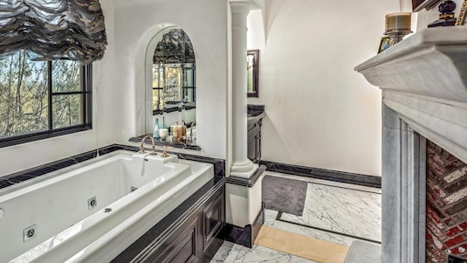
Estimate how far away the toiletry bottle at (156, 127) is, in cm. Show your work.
Opposite edges: (156, 118), (156, 138)
Physical span: about 23.0 cm
Span in pixels = 138 - 118 = 20 px
Focal length: about 280 px
Depth = focal length * physical span / span in pixels = 280 * 23.0 / 20 = 322.0 cm
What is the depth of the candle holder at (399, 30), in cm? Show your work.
Opposite edges: (393, 12), (393, 44)
Physical span: about 19.8 cm
Span in pixels = 44 - 12 = 32 px
Depth = focal length * physical span / span in pixels = 280 * 19.8 / 32 = 173.2 cm
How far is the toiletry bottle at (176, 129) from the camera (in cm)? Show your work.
Opposite edges: (176, 121), (177, 140)
Physical span: about 20.0 cm
Span in pixels = sqrt((177 - 176)^2 + (140 - 121)^2) = 19 px
Depth = focal length * physical span / span in pixels = 280 * 20.0 / 19 = 294.7 cm
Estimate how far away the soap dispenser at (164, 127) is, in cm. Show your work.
Opposite edges: (164, 116), (164, 141)
Physical span: about 26.8 cm
Span in pixels = 141 - 116 = 25 px
Depth = focal length * physical span / span in pixels = 280 * 26.8 / 25 = 300.2 cm
